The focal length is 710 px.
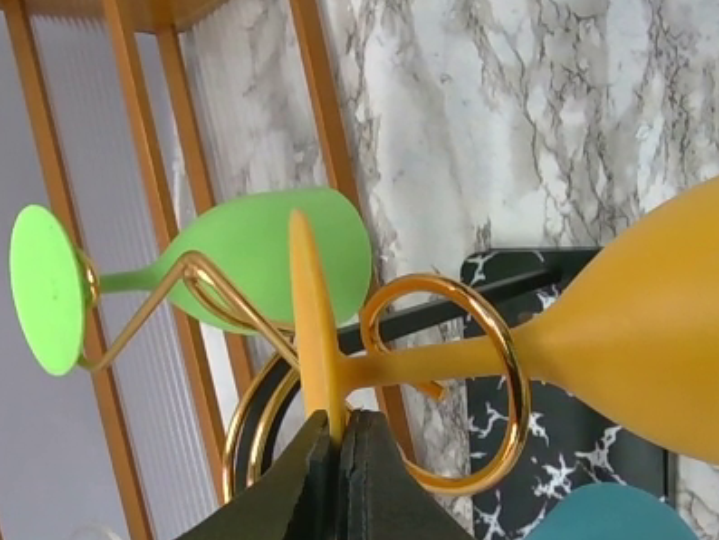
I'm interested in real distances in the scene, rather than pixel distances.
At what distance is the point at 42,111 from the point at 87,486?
0.294 metres

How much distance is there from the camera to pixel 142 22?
2.121 feet

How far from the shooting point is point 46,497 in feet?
1.776

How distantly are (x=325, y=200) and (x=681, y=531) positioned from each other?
0.245m

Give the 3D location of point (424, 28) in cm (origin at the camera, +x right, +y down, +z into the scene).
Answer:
(4.6, -16.7, 51.1)

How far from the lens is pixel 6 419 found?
1.737 ft

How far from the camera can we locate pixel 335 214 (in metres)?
0.398

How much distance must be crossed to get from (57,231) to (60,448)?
0.319m

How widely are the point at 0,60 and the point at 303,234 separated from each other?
528 millimetres

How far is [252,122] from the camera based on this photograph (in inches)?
25.02

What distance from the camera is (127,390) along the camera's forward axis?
21.92 inches

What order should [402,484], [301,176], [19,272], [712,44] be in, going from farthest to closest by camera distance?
[301,176] → [712,44] → [19,272] → [402,484]

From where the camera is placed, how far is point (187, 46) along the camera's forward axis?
67.8 cm

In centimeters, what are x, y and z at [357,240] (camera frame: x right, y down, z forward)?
(-0.1, -1.6, 39.8)

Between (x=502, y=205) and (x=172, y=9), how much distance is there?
34.7cm

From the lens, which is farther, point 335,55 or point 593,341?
point 335,55

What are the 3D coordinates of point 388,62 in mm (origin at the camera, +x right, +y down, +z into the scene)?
(21, -150, 534)

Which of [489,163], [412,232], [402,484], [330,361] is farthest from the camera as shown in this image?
[412,232]

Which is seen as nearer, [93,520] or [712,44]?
[712,44]

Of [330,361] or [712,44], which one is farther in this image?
[712,44]

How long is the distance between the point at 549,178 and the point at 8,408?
427 mm

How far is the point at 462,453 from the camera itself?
0.528 m

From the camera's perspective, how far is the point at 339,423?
13.1cm
